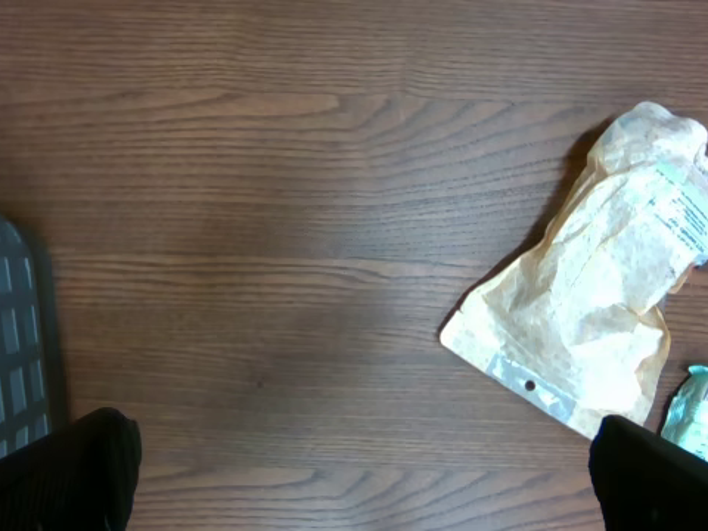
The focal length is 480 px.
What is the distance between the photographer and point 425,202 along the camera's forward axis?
36.3 centimetres

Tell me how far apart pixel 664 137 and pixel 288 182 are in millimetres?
261

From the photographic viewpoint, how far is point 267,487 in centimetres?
36.8

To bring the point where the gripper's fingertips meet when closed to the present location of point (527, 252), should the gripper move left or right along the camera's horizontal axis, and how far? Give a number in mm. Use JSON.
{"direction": "right", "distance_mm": 125}

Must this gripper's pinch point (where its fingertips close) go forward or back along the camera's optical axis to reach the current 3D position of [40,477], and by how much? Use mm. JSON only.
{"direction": "back", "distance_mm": 24}

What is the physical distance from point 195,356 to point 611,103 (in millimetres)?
372

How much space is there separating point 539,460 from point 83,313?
368 mm

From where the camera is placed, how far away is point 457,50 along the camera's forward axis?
0.36 metres

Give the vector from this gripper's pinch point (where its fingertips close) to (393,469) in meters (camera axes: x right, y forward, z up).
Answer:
(0.030, 0.272, -0.124)

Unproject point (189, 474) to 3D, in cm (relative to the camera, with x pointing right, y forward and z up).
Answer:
(-12.6, 36.7, -16.0)

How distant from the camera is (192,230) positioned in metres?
0.36

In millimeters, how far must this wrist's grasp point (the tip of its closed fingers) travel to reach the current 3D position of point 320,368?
275

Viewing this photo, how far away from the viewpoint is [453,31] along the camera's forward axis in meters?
0.36

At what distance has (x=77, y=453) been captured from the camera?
7.9 cm

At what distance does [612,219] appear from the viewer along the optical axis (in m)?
0.32

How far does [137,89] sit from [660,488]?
0.39 m

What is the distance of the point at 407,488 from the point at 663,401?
0.690 ft

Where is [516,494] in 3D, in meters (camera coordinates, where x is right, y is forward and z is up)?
(0.127, 0.368, -0.179)

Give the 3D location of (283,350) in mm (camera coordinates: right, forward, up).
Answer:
(-53, 365, -64)

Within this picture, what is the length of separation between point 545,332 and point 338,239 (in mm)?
163

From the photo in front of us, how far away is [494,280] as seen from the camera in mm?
349

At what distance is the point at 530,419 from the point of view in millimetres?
367
